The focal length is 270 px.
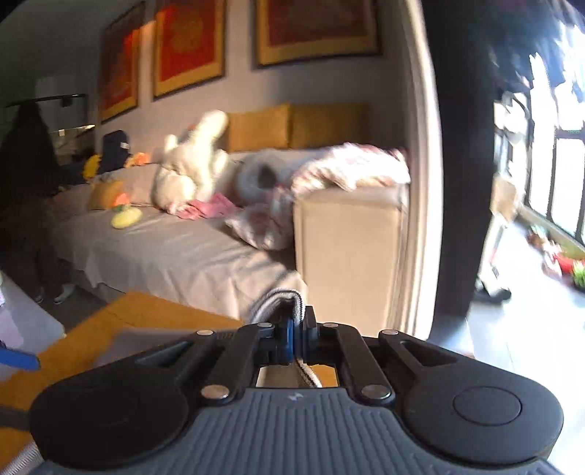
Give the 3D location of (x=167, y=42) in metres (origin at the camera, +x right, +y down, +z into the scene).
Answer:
(-0.956, -1.536, 1.410)

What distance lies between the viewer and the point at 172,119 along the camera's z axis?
1618mm

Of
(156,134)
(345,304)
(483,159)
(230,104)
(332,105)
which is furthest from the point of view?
(156,134)

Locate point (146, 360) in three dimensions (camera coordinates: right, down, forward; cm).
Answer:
(-5.1, 3.7, 7.7)

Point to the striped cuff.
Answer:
(283, 301)

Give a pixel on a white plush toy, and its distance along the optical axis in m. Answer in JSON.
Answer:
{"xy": [190, 172], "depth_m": 1.268}

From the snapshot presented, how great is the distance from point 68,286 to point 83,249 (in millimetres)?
503

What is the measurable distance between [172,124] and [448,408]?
204.4 centimetres

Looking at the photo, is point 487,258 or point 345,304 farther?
point 487,258

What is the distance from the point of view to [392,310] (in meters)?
0.619

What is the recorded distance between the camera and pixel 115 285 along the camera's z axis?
1.039 m

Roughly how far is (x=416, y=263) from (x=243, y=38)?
156.2 centimetres

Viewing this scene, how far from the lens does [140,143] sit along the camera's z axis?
1800 mm

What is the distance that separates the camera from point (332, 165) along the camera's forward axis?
1.997 ft

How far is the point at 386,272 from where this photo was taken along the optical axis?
575 mm

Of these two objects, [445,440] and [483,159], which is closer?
[445,440]

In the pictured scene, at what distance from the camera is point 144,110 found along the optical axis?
5.522 feet

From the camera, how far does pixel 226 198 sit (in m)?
1.257

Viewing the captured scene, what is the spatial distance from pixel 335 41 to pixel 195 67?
0.941 m
